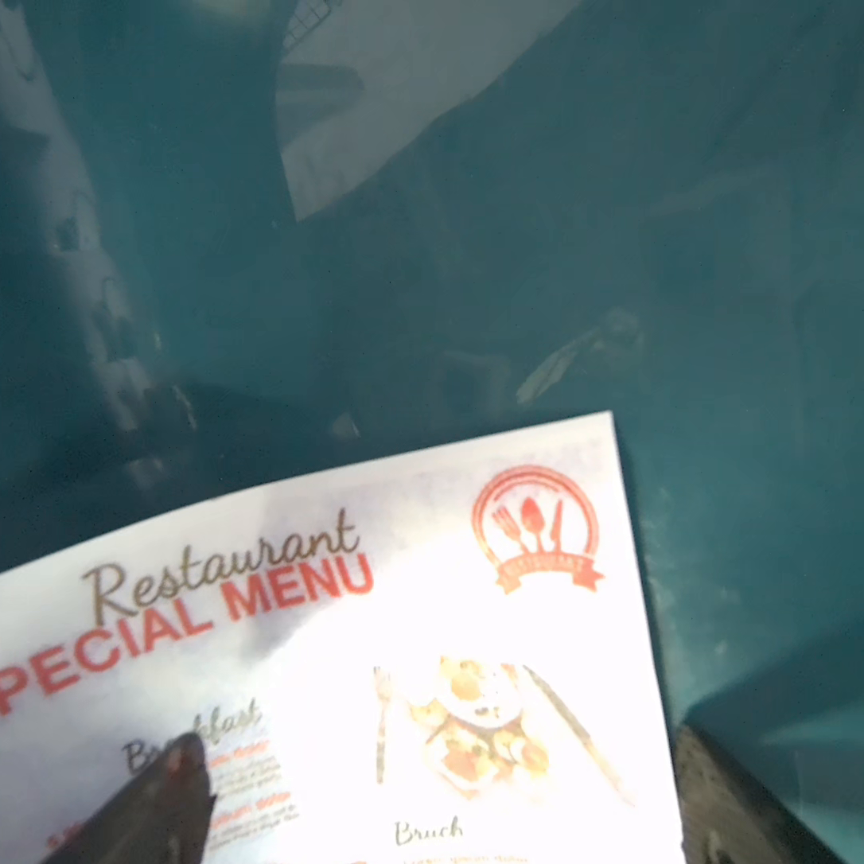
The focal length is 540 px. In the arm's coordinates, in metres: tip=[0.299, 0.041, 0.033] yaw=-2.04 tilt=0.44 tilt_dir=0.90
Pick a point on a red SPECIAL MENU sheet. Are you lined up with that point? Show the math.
Red SPECIAL MENU sheet: at (383, 624)
Going straight down, the gripper lands at: (459, 735)
Offset right in the image ≈ -0.015 m
Offset up in the image ≈ 0.020 m
Image right, in the arm's axes = (cos(yaw), sin(yaw)) = (cos(-2.04), sin(-2.04)) = (-0.452, -0.892)
Image up, in the arm's axes = (-sin(yaw), cos(yaw)) = (0.892, -0.452)
Move = offset right · image right + offset up · image up = -0.015 · (-0.452, -0.892) + 0.020 · (0.892, -0.452) = (0.025, 0.004) m
New position = tip + move = (0.299, 0.041) + (0.025, 0.004) = (0.324, 0.045) m
Distance to move = √(0.025² + 0.004²) = 0.025 m
Lined up (within 0.02 m)? 0.025 ≥ 0.02, so no
